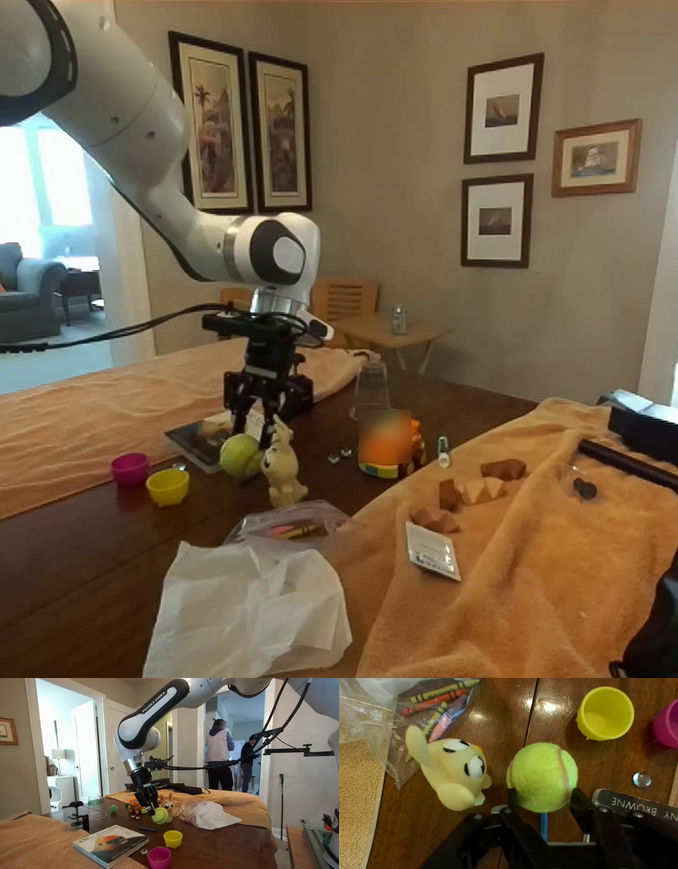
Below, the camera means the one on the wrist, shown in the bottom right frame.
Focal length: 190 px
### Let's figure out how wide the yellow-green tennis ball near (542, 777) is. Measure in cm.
5.5 centimetres

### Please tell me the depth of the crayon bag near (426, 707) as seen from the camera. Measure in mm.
231 millimetres

